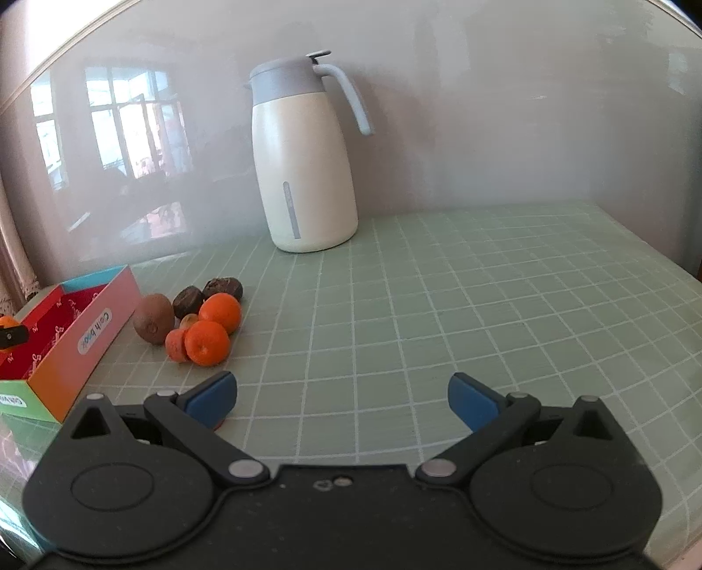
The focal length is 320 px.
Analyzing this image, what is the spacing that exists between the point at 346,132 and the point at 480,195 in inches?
9.85

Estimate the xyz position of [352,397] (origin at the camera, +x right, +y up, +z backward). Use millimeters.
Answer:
(6, -68, -220)

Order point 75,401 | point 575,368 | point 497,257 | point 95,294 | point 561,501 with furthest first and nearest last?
point 95,294
point 497,257
point 75,401
point 575,368
point 561,501

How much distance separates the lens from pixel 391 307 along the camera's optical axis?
30.4 cm

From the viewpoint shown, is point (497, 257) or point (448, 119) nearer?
point (497, 257)

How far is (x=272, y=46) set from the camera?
39.7 cm

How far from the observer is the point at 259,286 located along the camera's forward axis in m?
0.38

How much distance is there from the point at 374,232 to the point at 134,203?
0.47 m

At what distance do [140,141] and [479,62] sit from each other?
2.004ft

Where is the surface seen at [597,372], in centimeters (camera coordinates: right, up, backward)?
(18.8, -5.4, -18.6)

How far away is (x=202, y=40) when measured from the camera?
1.256 feet

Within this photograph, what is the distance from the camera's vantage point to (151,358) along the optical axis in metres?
0.29

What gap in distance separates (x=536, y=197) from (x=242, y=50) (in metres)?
0.57

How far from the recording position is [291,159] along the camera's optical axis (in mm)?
376

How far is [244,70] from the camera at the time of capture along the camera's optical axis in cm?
41.8

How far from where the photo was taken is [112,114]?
17.25 inches
